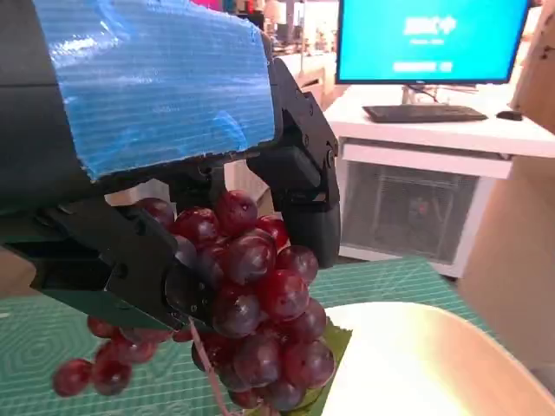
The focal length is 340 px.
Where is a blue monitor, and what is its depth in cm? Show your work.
Location: (394, 41)
Edges: (339, 42), (519, 42)
Span in pixels = 519 - 339 = 180 px
Physical span: about 56.5 cm
Distance = focal length * physical span / span in pixels = 340 * 56.5 / 180 = 106.7 cm
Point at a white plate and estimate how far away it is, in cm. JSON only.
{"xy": [417, 360], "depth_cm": 34.1}
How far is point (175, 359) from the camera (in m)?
0.35
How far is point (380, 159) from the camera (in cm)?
118.3
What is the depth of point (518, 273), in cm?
164.2
